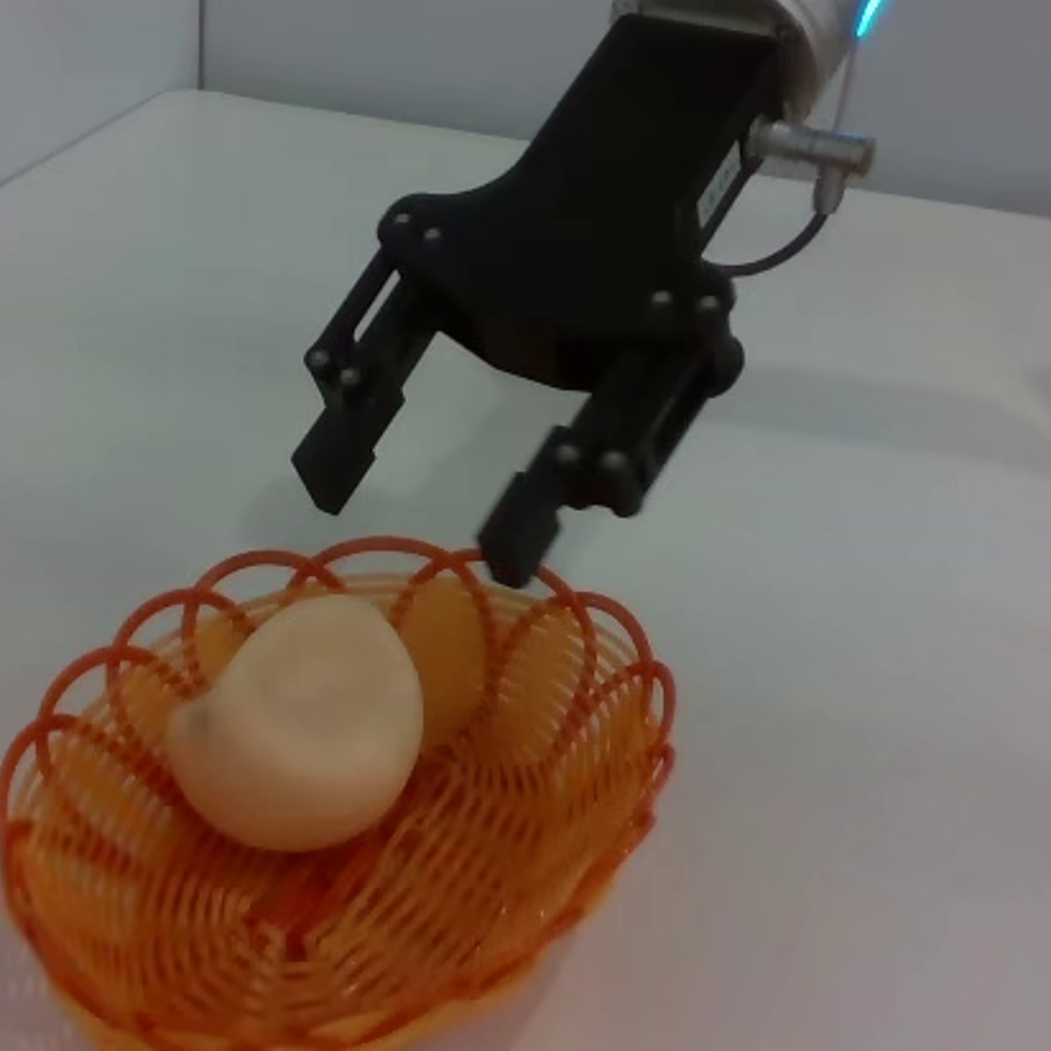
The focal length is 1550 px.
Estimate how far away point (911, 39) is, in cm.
84.5
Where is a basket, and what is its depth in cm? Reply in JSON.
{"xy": [565, 835], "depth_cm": 37.3}
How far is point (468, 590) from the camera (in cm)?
41.9
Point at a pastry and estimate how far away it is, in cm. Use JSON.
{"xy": [299, 725], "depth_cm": 36.4}
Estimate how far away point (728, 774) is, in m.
0.421
